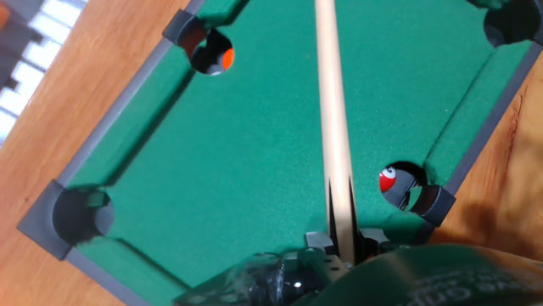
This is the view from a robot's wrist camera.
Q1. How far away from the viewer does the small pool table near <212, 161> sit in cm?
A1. 28.0 cm

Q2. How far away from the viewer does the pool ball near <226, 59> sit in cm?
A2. 31.2 cm

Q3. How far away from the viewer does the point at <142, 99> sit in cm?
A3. 26.6 cm

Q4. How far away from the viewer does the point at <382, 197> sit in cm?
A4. 27.8 cm

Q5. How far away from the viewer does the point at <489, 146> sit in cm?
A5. 33.9 cm

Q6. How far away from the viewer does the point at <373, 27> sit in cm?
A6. 29.4 cm

